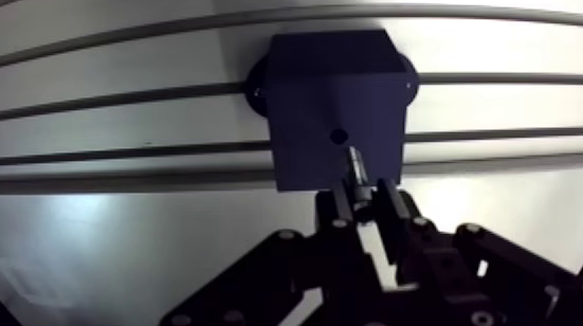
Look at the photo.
[request] Report the depth value at the point at (x=440, y=225). Answer in m.
[reply] 0.345
[request] Is the thin metal bolt at (x=356, y=167) further away from the camera than the point at (x=216, y=170)?
[reply] no
[request] What is the depth value of the slotted aluminium table at (x=108, y=229), in m?
[reply] 0.360
[request] From where this photo was taken, how far away is the point at (x=439, y=243), in m?
[reply] 0.121
[request] Quick one: depth of the dark cube-shaped block at (x=313, y=90), in m?
[reply] 0.203
[request] The point at (x=345, y=22) or the point at (x=4, y=269): which one is nearer the camera?
[reply] point at (x=345, y=22)
